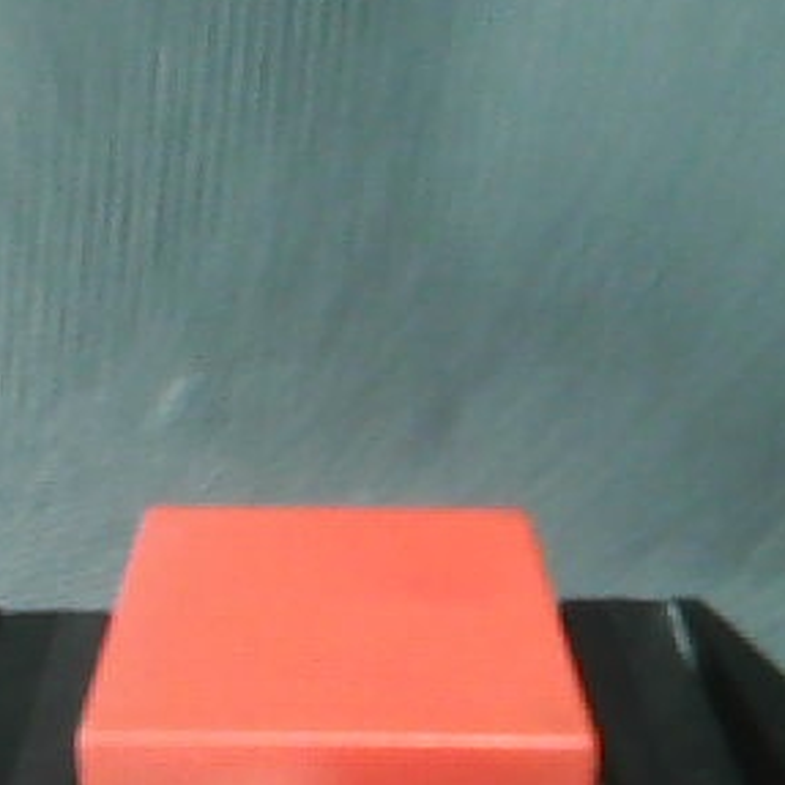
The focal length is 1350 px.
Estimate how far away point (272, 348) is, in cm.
16.2
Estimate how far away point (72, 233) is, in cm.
16.2
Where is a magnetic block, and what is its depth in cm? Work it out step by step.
Location: (340, 750)
Opposite edges: (80, 769), (594, 769)
Apparent span = 594 - 80 = 514 px
Actual span: about 3.4 cm
Depth = focal length * actual span / apparent span = 1350 * 3.4 / 514 = 8.9 cm
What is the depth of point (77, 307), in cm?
16.3
